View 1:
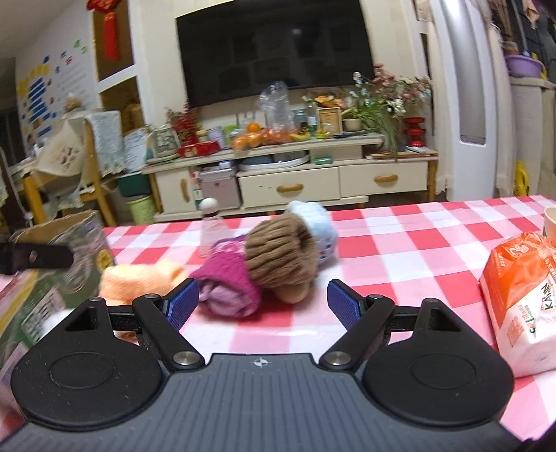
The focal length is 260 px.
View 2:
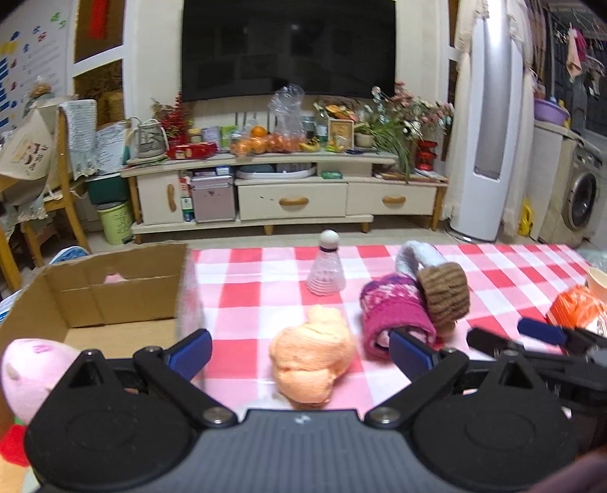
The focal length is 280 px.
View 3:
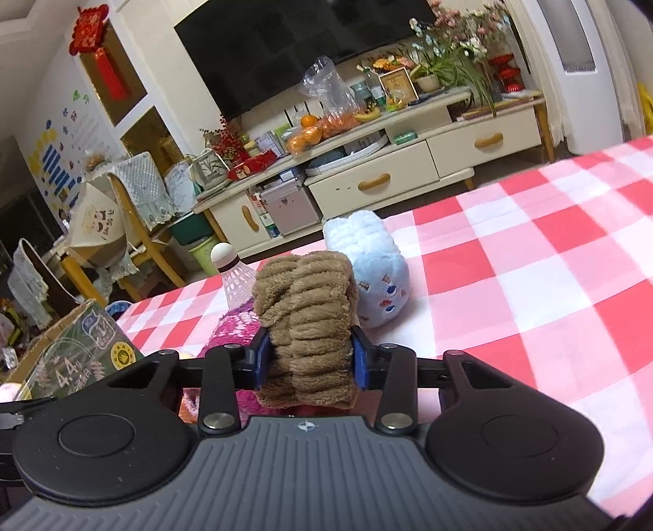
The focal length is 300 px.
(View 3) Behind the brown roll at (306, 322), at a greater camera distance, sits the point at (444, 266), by 11.5 cm.
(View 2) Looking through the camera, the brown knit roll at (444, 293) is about 26.5 cm away.
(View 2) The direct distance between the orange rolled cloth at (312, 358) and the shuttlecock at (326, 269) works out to 17.6 cm.
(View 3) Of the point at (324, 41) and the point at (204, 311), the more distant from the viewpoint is the point at (324, 41).
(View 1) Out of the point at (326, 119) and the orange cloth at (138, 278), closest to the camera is the orange cloth at (138, 278).
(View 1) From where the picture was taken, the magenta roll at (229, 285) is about 23.2 cm away.
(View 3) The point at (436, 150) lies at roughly 111.4 cm from the camera.
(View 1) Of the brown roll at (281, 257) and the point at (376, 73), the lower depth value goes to the brown roll at (281, 257).
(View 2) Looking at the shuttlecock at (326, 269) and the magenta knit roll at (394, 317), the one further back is the shuttlecock.
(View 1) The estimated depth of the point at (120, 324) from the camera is 8.2 cm.
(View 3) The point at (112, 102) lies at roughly 155.5 cm from the camera.
